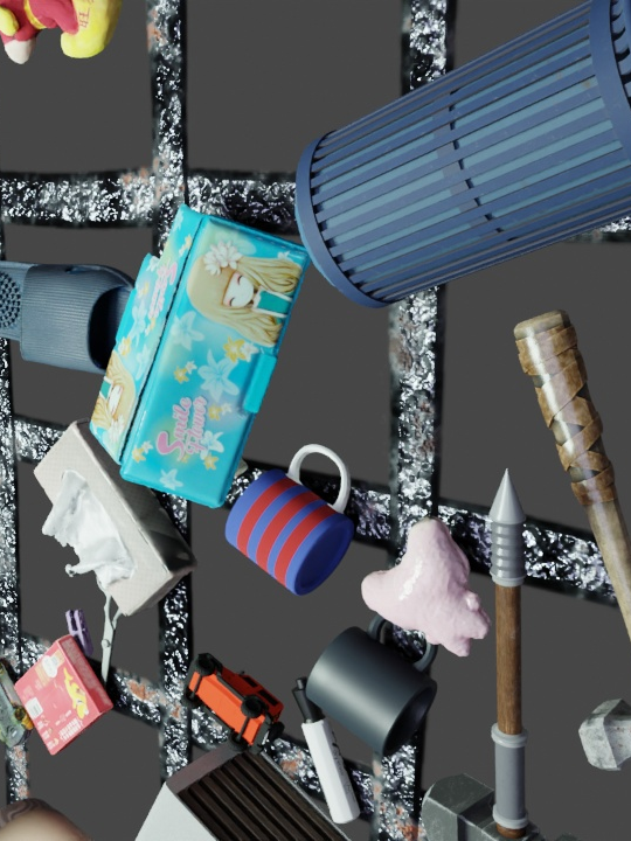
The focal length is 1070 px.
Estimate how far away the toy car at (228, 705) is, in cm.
97.2
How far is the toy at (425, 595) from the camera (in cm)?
81.3
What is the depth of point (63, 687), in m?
1.135
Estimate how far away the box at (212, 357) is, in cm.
89.0
